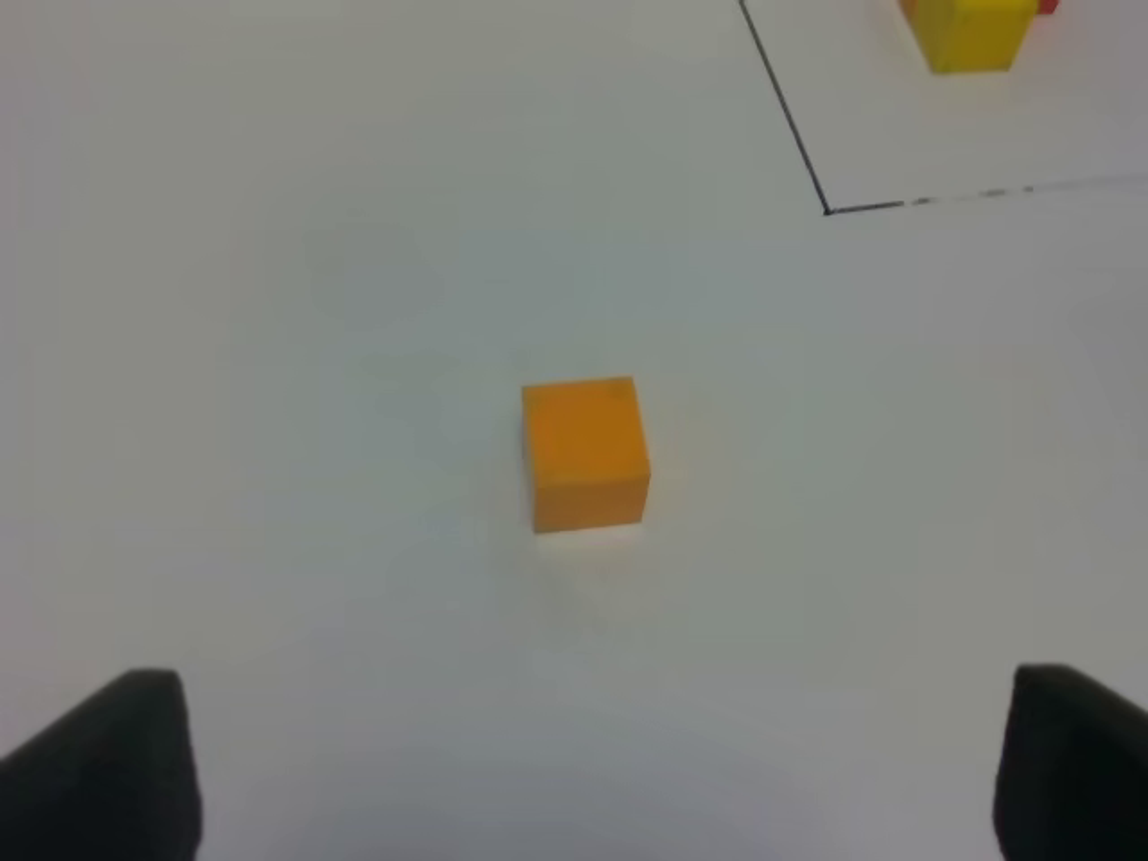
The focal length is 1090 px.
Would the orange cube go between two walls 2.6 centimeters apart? no
